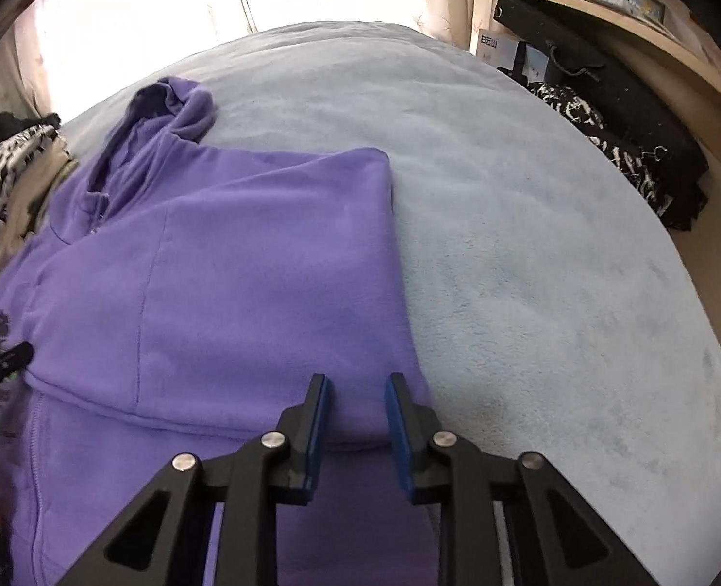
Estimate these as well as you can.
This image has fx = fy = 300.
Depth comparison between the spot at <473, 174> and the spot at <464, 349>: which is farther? The spot at <473, 174>
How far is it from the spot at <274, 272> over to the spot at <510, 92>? Around 0.448 metres
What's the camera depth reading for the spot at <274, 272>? Around 0.145 metres
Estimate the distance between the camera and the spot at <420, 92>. Around 0.304 metres
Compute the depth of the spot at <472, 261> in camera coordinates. Around 0.162 metres
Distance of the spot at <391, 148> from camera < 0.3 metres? Yes
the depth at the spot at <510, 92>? Around 0.337 metres
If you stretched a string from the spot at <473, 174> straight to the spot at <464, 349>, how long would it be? Around 0.146 metres
